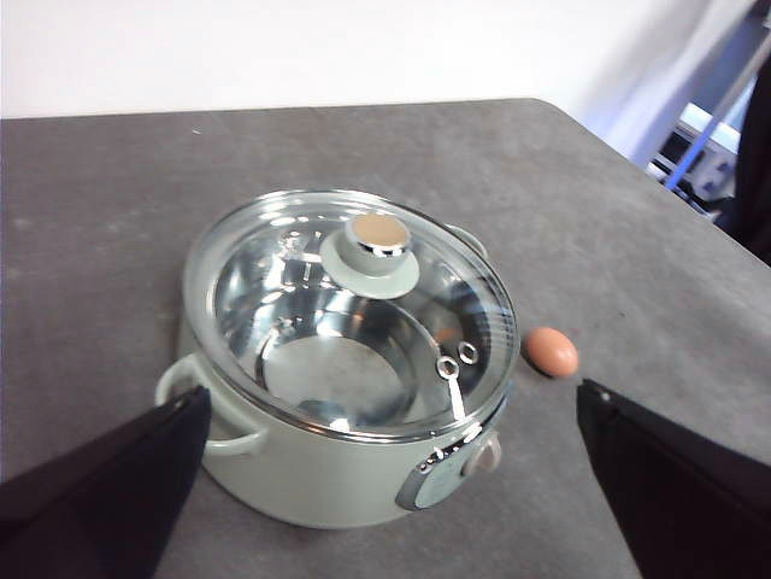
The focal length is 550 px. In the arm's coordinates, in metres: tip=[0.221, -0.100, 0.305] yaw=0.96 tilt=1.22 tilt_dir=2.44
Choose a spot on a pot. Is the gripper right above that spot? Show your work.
Pot: at (327, 484)
Where the gripper would land: below the picture
Offset right in the picture: about 0.009 m
Offset up in the picture: about 0.094 m
Picture right, in the arm's axes = (cos(yaw), sin(yaw)) = (cos(0.96), sin(0.96)) = (0.574, 0.819)
Picture up, in the arm's axes = (-sin(yaw), cos(yaw)) = (-0.819, 0.574)
Move = offset right * picture right + offset up * picture up = 0.009 * (0.574, 0.819) + 0.094 * (-0.819, 0.574) = (-0.072, 0.061) m
New position = tip + move = (0.221, -0.100) + (-0.072, 0.061) = (0.149, -0.039) m
Distance to move = sqrt((-0.072)^2 + 0.061^2) = 0.094 m
Lined up (within 0.02 m)? 0.094 >= 0.02, so no
